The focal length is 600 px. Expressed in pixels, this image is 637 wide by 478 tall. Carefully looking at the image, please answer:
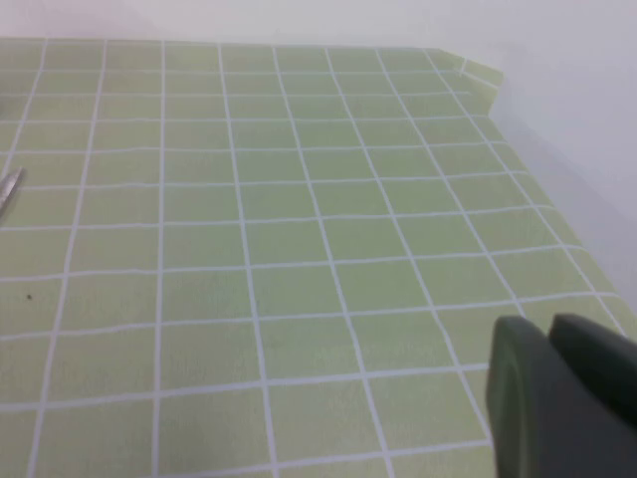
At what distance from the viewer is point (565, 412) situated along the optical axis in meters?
0.080

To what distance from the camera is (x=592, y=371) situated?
91mm

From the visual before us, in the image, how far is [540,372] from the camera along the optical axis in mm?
92

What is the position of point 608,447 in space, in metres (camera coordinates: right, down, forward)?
(0.035, 0.023, 0.070)

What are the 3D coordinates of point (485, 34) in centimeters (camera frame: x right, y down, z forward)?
(17.5, -21.1, 60.3)

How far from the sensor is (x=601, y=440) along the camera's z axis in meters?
0.072

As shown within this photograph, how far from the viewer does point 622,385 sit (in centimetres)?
8.9

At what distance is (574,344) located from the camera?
100 mm

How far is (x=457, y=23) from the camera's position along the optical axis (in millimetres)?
593

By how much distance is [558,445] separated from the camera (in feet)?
0.233

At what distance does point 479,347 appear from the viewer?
1.109ft
